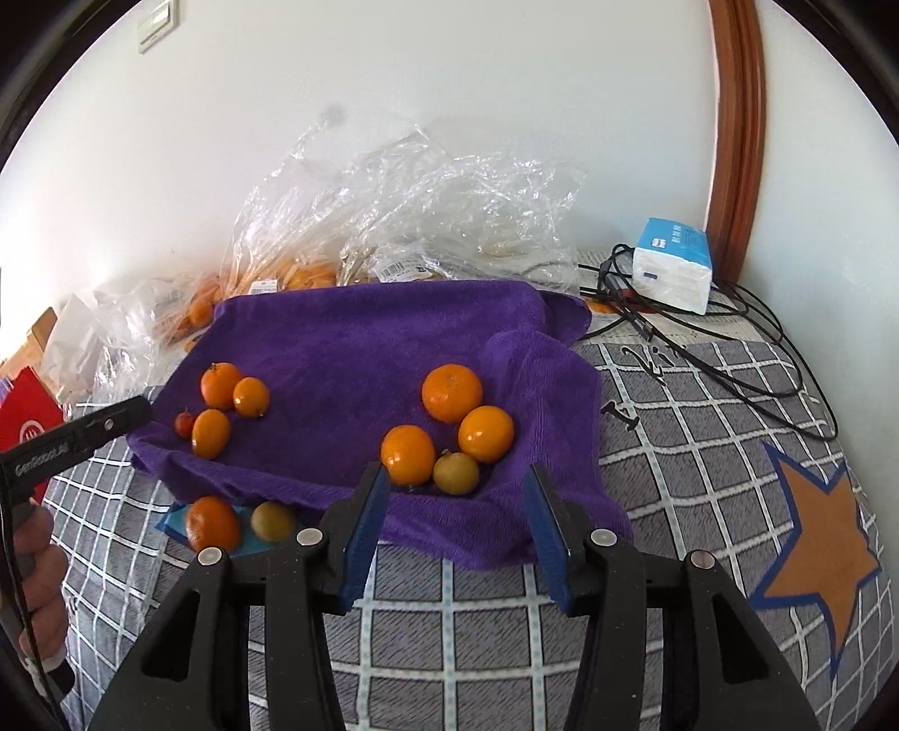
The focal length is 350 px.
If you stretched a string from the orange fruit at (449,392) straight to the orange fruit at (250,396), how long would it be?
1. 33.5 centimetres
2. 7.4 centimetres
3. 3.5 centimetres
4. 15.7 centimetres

4. 15.7 centimetres

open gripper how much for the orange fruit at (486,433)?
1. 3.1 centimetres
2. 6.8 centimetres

1. 3.1 centimetres

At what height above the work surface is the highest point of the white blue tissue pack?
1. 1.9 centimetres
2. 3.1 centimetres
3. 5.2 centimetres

3. 5.2 centimetres

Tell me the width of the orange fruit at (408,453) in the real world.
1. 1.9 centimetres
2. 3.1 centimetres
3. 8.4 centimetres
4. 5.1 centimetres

2. 3.1 centimetres

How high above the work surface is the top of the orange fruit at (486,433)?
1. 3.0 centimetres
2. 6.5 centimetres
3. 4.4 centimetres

1. 3.0 centimetres

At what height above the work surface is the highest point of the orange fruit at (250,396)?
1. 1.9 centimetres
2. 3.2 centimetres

2. 3.2 centimetres

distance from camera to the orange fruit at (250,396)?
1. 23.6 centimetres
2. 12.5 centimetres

1. 23.6 centimetres

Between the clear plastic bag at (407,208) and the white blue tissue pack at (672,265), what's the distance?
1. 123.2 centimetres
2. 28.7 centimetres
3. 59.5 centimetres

2. 28.7 centimetres

